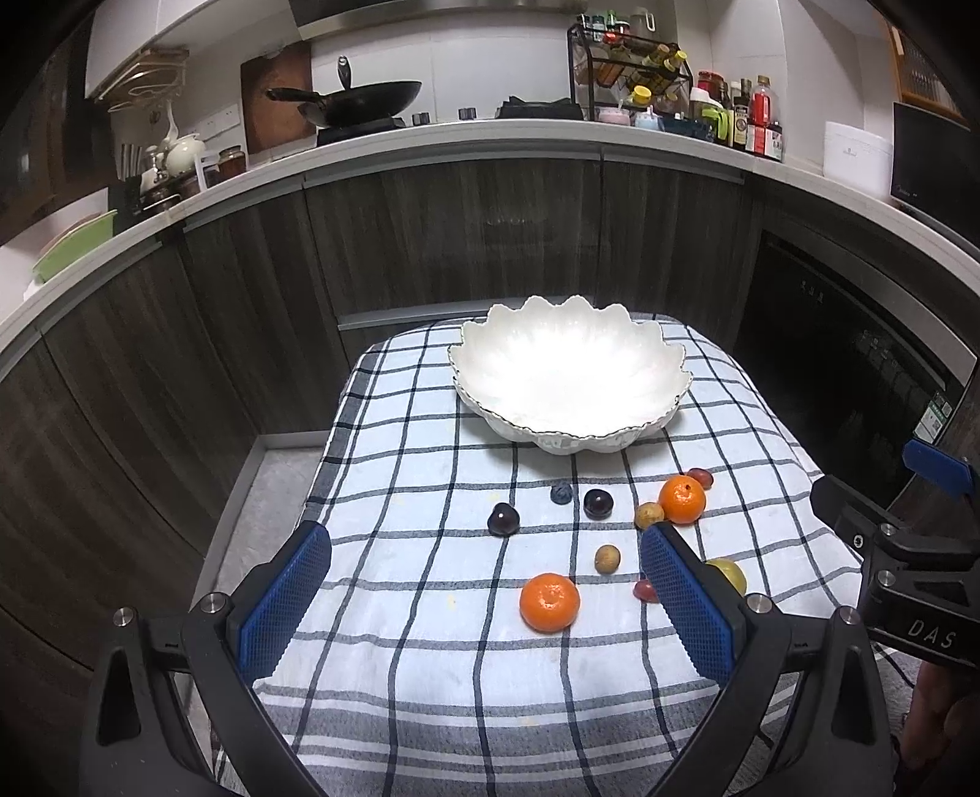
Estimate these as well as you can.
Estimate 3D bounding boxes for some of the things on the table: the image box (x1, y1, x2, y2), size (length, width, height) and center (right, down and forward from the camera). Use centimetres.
orange tangerine: [519, 573, 580, 633], [4.1, 3.9, 3.1], [4.5, 15.3, 24.7] cm
orange tangerine: [658, 475, 706, 525], [4.0, 3.7, 3.2], [17.6, 9.4, 30.7] cm
dark cherry: [487, 502, 520, 537], [2.4, 2.2, 1.7], [1.3, 10.8, 31.6] cm
dark cherry: [583, 489, 614, 520], [2.6, 1.8, 1.8], [9.7, 9.7, 32.2] cm

